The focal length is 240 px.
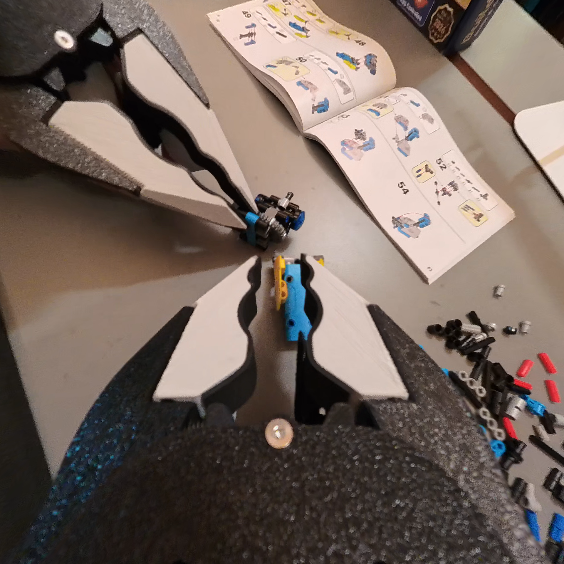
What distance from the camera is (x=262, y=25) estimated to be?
0.862 ft

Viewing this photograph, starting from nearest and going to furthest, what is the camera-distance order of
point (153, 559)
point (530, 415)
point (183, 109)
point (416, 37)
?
1. point (153, 559)
2. point (183, 109)
3. point (530, 415)
4. point (416, 37)

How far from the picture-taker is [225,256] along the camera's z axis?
19.1 cm

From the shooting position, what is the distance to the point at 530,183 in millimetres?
246

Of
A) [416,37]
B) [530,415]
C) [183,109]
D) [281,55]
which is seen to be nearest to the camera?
[183,109]

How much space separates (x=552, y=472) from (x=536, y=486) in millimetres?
16

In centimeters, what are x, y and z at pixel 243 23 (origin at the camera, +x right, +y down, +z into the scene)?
(-4.2, -28.5, 26.1)

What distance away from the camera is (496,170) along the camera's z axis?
24.6 centimetres

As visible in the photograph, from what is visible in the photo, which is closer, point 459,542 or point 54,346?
point 459,542

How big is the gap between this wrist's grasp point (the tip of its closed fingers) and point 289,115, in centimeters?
17.6

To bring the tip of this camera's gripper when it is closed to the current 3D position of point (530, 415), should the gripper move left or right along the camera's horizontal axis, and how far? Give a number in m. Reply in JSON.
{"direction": "right", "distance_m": 0.189}

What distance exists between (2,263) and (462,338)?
35.2 cm

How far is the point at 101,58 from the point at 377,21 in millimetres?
345

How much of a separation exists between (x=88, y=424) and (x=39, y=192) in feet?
0.732

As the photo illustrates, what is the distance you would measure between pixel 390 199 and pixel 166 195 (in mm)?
187

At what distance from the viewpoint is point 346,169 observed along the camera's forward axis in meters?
0.214

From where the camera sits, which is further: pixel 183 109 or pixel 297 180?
pixel 297 180

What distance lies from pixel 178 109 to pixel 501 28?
1.528ft

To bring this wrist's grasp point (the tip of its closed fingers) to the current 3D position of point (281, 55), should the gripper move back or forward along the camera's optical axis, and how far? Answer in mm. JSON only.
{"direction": "forward", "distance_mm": 92}

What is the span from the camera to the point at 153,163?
12.3 centimetres

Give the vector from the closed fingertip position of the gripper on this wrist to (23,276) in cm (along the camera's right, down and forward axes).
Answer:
(-18.5, 1.1, 1.7)

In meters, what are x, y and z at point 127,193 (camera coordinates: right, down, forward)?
(-0.080, -0.046, 0.123)

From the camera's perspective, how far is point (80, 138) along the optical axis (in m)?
0.107

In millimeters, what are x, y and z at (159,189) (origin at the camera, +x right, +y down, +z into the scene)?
(-65, -49, 125)

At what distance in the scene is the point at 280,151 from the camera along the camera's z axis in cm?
22.5

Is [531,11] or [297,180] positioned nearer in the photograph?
[297,180]

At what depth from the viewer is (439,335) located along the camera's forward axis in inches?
7.50
